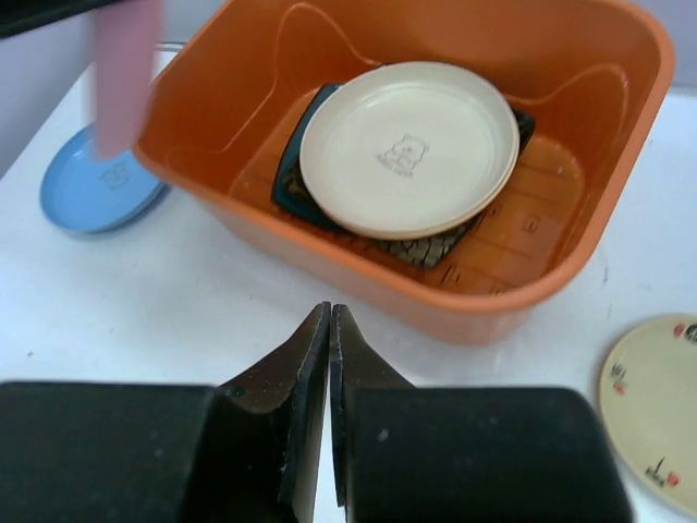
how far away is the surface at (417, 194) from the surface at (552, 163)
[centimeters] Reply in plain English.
Taking depth into account, the surface at (552, 163) and the surface at (417, 194) are 15.5 cm apart.

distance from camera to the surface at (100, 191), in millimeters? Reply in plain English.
The camera sees the surface at (100, 191) at a depth of 575 mm.

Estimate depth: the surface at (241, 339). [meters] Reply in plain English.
Seen from the camera, the surface at (241, 339) lies at a depth of 0.439 m.

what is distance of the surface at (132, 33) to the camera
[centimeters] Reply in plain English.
The surface at (132, 33) has a depth from the camera of 20.5 cm.

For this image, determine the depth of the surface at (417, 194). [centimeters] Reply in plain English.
The surface at (417, 194) appears at a camera distance of 37.2 cm.

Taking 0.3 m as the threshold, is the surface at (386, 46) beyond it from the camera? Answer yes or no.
Yes.

